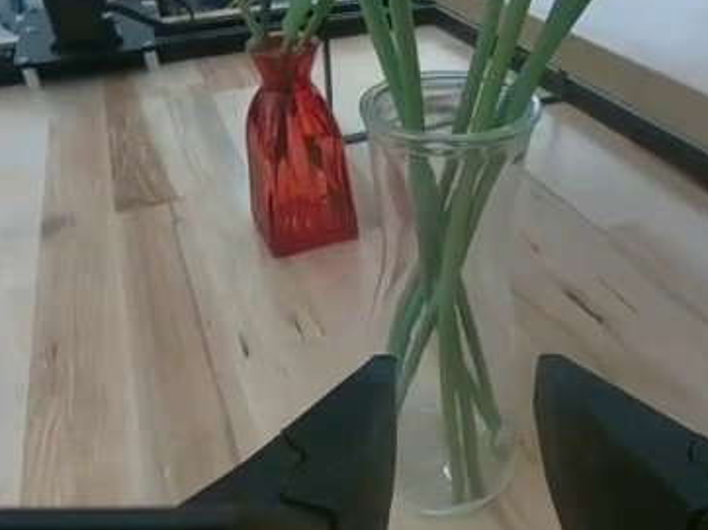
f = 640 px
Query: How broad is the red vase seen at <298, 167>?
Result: Looks like 5.2 centimeters.
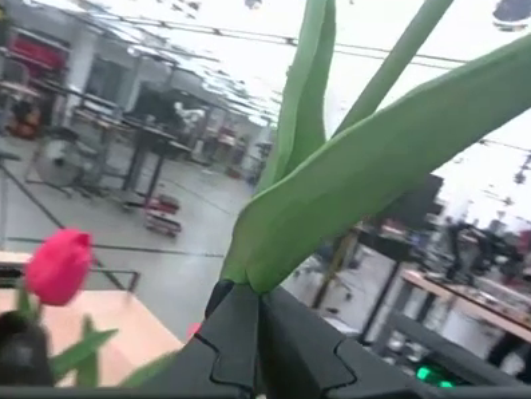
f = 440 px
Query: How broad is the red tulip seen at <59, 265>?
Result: Looks like 3.2 centimeters.
